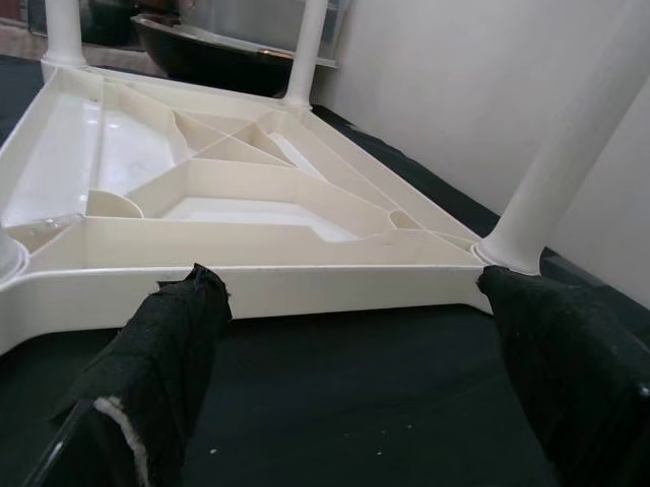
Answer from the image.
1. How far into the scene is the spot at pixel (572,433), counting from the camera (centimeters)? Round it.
7
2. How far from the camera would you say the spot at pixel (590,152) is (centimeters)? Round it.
26
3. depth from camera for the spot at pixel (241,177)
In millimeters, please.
324
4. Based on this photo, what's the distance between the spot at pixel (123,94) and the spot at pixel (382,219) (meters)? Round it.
0.33
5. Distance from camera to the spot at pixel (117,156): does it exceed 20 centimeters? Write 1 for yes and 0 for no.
1
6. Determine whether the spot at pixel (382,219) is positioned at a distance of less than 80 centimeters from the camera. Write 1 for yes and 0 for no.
1
